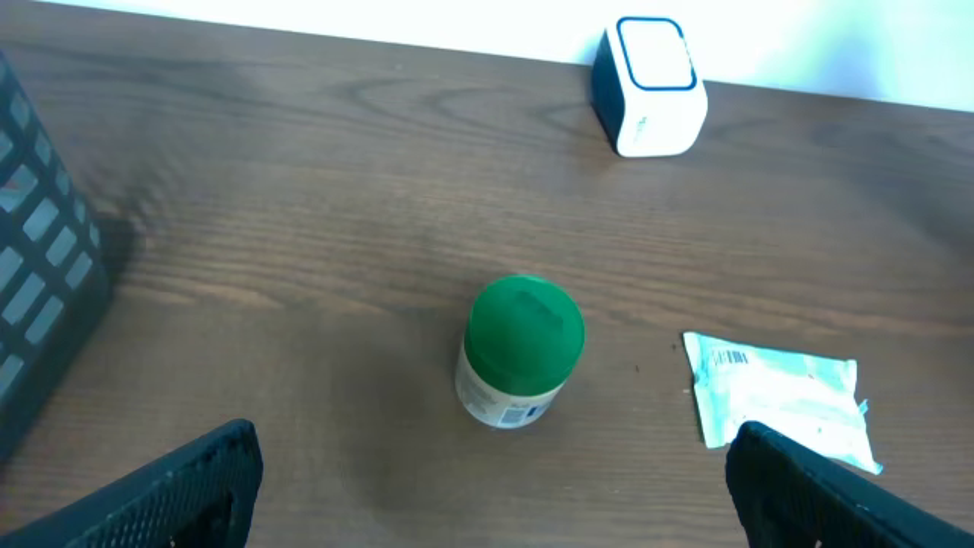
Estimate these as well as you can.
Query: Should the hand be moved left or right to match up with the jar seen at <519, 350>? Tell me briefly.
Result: My answer: right.
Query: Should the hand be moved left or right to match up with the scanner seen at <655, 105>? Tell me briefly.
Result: My answer: right.
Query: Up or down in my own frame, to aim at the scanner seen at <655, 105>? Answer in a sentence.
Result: It's up.
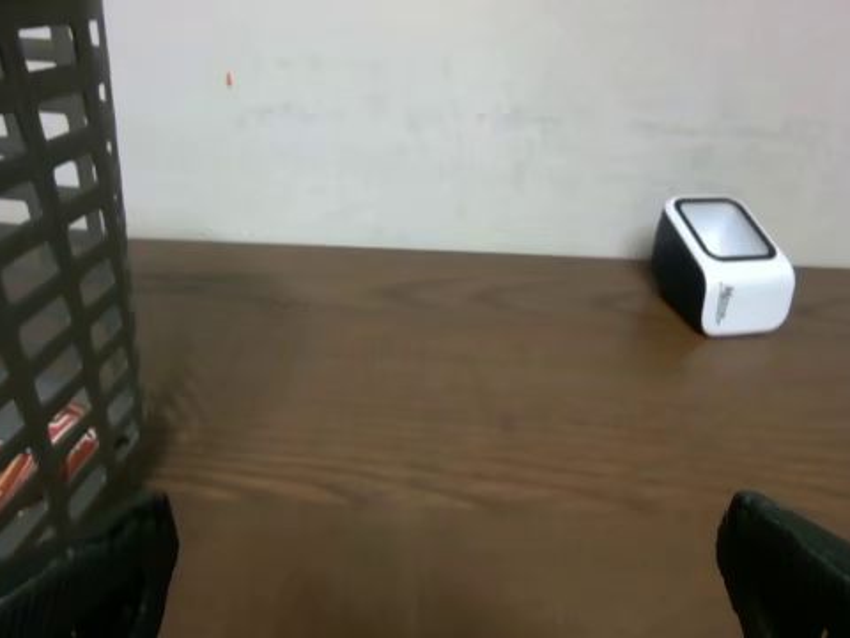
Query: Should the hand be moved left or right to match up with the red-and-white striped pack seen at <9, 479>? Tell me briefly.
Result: My answer: left.
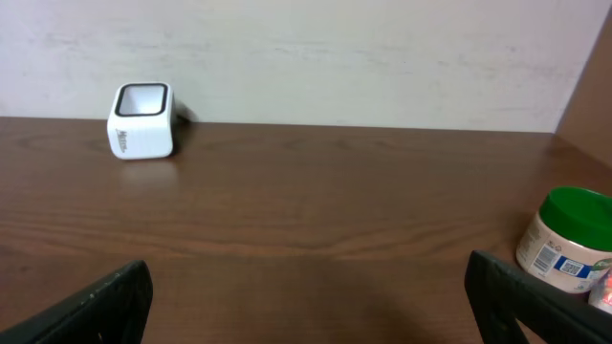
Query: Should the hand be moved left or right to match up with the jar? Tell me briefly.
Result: My answer: right.
